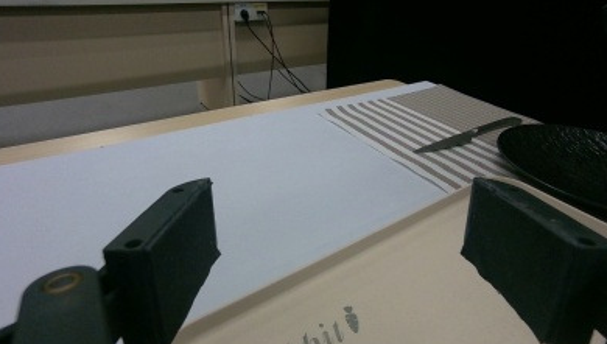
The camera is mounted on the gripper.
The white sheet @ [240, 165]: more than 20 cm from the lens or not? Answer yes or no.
yes
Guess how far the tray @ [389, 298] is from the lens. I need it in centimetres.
approximately 23.6 cm
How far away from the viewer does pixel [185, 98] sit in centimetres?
approximately 149.7 cm
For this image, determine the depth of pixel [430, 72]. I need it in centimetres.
approximately 94.2 cm
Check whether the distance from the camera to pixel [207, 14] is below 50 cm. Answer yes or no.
no
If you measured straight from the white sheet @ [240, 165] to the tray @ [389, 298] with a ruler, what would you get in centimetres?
approximately 22.3 cm
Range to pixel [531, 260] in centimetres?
approximately 7.5 cm
